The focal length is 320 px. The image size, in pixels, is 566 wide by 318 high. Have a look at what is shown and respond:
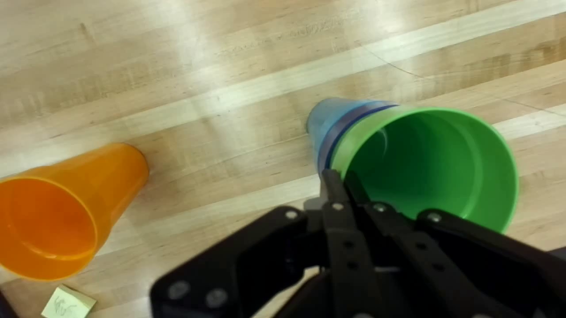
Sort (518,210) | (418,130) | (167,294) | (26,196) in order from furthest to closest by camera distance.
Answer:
(518,210)
(26,196)
(418,130)
(167,294)

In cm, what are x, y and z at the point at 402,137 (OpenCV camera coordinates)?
(9.7, -1.8, 26.3)

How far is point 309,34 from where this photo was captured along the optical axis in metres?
0.355

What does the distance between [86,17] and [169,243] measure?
277 mm

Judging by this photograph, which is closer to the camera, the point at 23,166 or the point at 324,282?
the point at 324,282

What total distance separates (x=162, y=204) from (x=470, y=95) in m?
0.396

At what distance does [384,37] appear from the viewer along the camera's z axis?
36.0 centimetres

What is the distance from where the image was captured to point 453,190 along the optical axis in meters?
0.205

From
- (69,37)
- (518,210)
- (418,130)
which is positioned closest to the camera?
(418,130)

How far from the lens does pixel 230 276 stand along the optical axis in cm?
8.8

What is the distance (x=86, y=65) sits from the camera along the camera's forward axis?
13.94 inches

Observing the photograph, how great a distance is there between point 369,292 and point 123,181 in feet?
0.960

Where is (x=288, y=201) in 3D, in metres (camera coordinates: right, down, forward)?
(0.006, 0.054, 0.412)

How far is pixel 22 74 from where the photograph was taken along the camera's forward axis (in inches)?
13.93

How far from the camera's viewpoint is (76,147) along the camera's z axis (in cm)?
38.0

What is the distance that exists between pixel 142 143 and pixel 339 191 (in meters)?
0.309

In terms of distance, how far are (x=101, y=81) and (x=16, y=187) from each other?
15.3 centimetres

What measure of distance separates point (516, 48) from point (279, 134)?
0.947 feet

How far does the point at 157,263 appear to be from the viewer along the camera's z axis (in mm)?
429

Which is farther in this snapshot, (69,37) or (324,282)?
(69,37)

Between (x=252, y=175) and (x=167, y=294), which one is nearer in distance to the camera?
(x=167, y=294)

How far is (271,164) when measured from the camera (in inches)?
15.63

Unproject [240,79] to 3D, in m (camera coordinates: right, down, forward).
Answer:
(-0.048, -0.090, 0.366)
